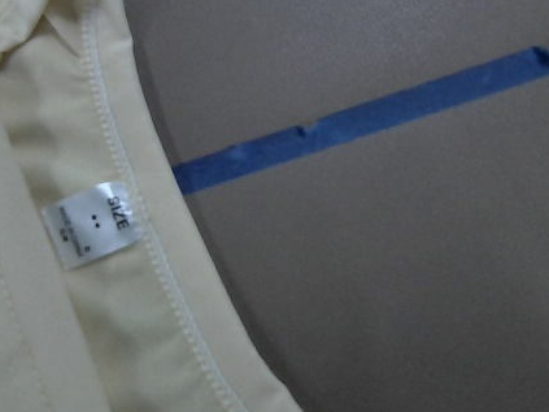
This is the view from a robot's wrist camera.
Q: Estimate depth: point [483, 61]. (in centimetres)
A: 18.2 centimetres
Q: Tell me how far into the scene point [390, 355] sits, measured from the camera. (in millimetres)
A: 168 millimetres
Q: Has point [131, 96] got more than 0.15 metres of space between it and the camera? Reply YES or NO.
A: YES
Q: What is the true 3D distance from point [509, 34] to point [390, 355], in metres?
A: 0.102 metres
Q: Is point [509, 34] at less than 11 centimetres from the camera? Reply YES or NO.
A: NO
